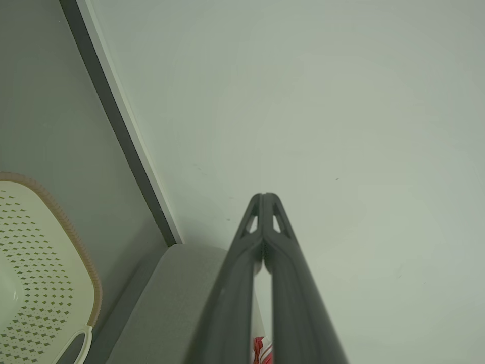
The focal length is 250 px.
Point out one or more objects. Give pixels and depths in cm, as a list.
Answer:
- basket (3, 273): 41.4 cm

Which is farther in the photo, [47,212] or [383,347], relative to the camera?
[383,347]

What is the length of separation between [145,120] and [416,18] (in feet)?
2.128

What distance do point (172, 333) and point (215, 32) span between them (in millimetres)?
655

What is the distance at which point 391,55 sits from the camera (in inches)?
19.25

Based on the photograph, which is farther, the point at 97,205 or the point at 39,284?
the point at 97,205

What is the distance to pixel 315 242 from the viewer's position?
2.593 ft

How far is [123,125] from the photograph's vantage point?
66.3cm

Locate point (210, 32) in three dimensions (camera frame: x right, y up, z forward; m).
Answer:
(-0.068, 0.319, 0.532)

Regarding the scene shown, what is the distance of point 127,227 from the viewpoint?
736 millimetres

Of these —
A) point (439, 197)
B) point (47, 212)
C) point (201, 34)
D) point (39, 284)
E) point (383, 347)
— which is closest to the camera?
point (47, 212)

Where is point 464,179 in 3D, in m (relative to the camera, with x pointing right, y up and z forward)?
(0.594, 0.006, 0.592)

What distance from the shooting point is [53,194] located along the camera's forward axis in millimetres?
525

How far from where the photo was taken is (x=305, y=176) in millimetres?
672

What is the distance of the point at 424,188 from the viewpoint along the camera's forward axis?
625 millimetres

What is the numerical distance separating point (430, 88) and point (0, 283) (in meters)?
0.914

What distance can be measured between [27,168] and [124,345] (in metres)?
0.407

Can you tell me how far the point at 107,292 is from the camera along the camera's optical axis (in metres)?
0.640
